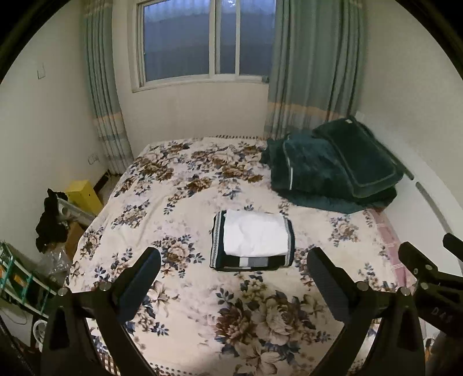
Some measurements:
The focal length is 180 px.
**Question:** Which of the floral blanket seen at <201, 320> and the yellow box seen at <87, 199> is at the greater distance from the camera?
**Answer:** The more distant is the yellow box.

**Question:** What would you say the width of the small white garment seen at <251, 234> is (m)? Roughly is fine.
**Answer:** That'd be about 0.24 metres.

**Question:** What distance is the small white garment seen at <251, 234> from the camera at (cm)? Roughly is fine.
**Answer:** 61 centimetres or so.

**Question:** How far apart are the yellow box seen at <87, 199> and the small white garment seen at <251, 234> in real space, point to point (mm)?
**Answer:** approx 1614 millimetres

